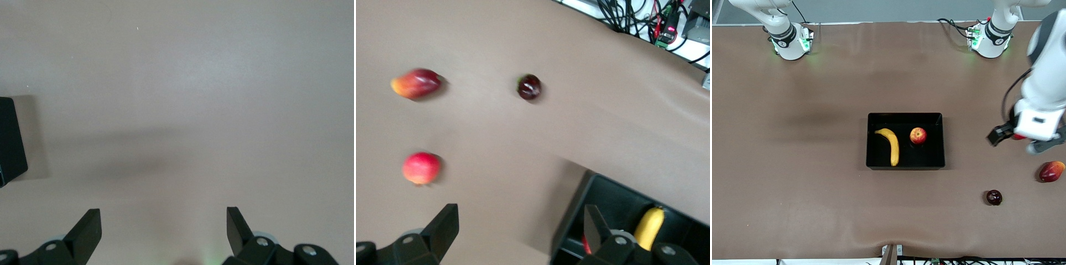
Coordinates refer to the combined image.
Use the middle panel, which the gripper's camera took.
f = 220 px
how far is the round red fruit at pixel (422,168) in front of gripper along the direction its pointing
[A] 0.341 metres
[B] 0.880 metres
[C] 0.548 metres
=> A
how much to nudge the hand left or right for the round red fruit at pixel (422,168)
[A] left by 0.259 metres
[B] right by 0.259 metres
=> A
